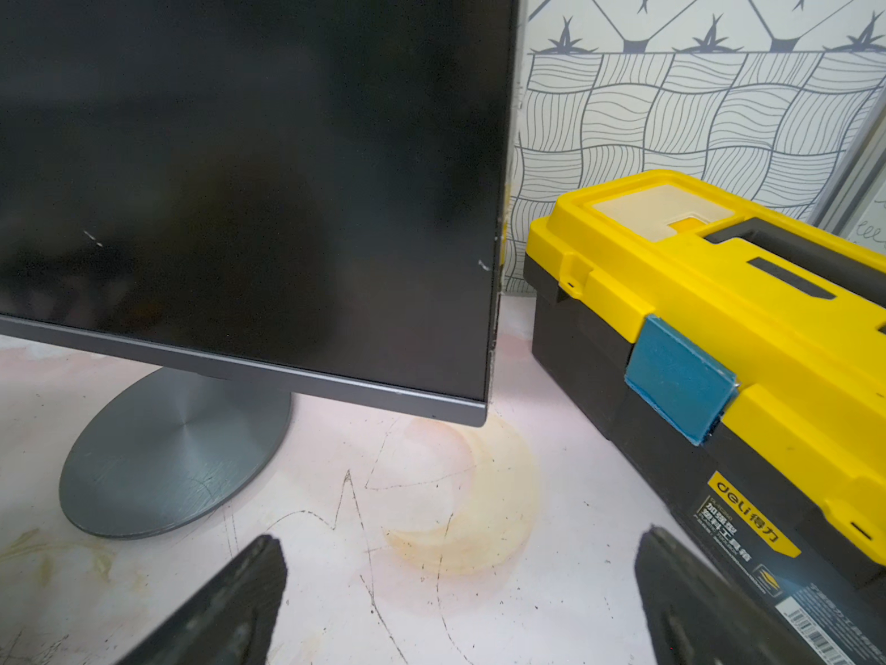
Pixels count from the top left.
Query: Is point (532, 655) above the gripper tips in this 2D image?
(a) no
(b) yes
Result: a
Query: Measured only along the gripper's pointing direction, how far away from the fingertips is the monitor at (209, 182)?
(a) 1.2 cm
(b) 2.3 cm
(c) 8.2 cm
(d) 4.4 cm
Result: c
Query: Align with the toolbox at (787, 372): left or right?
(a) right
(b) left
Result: a
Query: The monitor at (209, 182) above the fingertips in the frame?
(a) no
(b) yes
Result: b
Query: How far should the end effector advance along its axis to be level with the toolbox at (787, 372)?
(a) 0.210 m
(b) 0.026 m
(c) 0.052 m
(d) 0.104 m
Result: d
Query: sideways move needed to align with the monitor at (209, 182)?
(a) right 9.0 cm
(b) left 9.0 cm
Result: b
